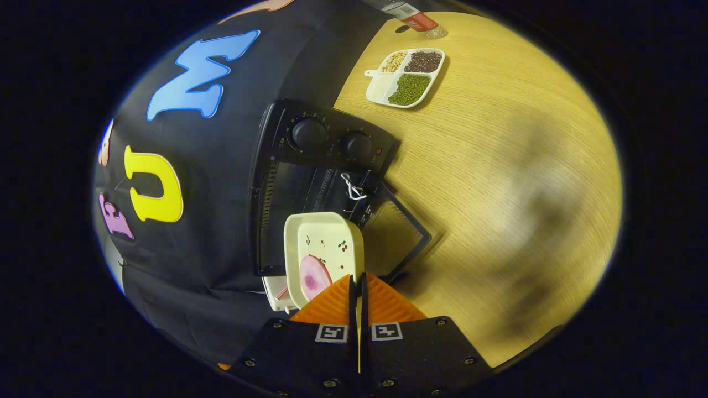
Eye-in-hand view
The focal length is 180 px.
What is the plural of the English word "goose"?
Geese
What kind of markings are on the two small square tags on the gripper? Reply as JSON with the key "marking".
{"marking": "black and white marker pattern"}
The wooden table at x=498, y=182 and the oven door at x=401, y=229: which is further from the camera?
the oven door
Measure how far the wooden table at x=498, y=182 and the oven door at x=401, y=229 are from each other.
120 millimetres
Find the distance between the cream plate at x=325, y=243 and the camera.
180 millimetres
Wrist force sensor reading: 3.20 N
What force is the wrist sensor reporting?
3.20 N
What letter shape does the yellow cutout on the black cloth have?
The letter U
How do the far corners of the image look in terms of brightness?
Very dark, almost black
Based on this photo, what's the distance between pixel x=344, y=137 and the cream plate at x=325, y=243?
135 millimetres
